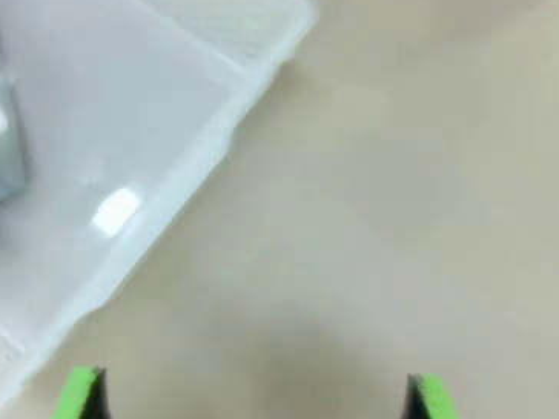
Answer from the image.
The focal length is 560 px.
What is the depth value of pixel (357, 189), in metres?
Estimated at 0.28 metres.
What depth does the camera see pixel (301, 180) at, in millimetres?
Close to 278 millimetres.
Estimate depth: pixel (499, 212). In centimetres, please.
It's about 29 centimetres away.
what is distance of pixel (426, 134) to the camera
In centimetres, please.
Approximately 29 centimetres.
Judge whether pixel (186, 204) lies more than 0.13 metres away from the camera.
yes
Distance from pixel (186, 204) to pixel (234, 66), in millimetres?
Close to 76 millimetres.
